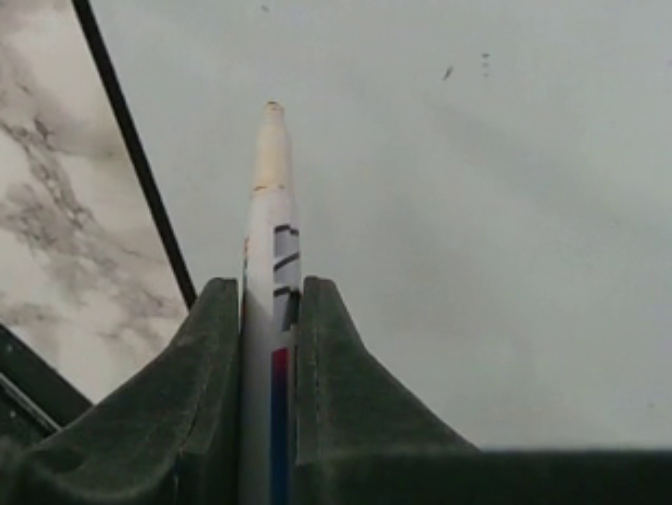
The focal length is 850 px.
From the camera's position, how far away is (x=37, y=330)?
456 millimetres

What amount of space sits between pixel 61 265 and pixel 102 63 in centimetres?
22.2

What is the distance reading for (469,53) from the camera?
8.95 inches

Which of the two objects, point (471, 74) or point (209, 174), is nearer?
point (471, 74)

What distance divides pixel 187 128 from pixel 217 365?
0.167 m

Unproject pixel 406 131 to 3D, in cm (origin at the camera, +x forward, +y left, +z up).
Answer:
(24.5, -2.0, 3.5)

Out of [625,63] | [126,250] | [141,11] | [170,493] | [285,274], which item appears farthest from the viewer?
[126,250]

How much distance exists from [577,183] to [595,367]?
67mm

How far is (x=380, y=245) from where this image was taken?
27.1cm

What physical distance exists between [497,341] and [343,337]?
17.3cm

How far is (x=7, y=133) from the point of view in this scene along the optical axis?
47.2 cm

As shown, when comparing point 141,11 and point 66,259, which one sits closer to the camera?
point 141,11

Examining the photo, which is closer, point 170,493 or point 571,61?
point 170,493

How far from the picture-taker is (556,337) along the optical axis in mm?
274

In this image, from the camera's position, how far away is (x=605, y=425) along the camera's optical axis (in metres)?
0.288

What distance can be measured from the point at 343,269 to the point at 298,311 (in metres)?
0.141

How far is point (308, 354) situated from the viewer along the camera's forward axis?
0.110 m

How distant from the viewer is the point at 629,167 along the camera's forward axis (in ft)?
0.773

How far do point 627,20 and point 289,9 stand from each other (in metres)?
0.089

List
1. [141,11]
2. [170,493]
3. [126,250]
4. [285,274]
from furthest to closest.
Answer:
[126,250] > [141,11] > [285,274] > [170,493]

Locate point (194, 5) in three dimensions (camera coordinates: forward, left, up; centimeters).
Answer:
(23.6, 4.0, 7.0)

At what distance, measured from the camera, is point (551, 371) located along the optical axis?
0.282 metres

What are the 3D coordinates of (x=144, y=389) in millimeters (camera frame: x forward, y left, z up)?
(97, 22, -15)
